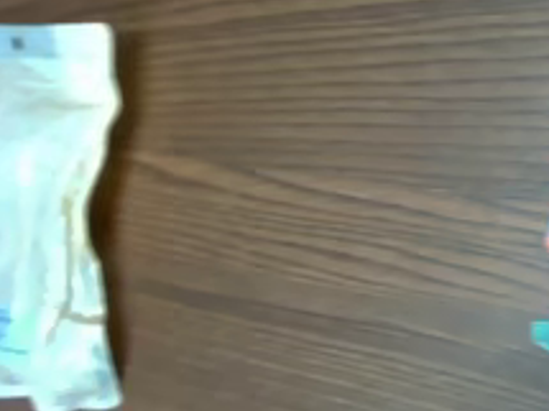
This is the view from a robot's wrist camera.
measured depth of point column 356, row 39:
43.9 cm
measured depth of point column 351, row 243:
43.8 cm
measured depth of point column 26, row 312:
49.3 cm
